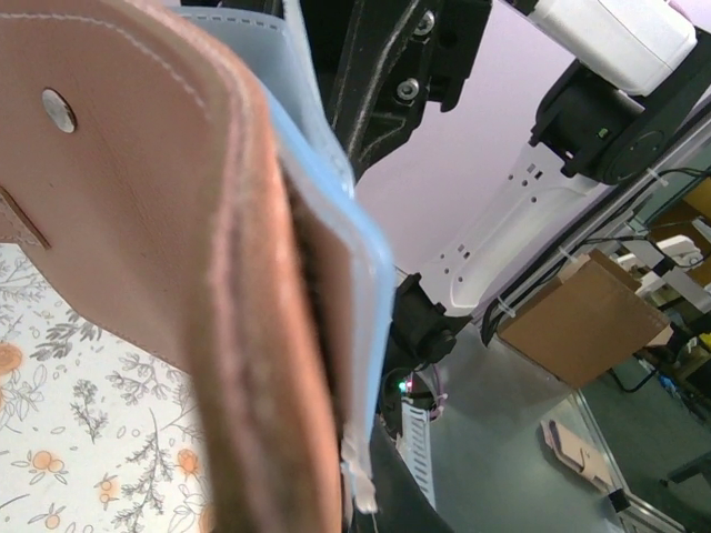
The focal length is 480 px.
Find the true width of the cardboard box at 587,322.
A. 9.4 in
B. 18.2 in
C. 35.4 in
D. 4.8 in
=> A.
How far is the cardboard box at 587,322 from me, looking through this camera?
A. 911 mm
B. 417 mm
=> A.
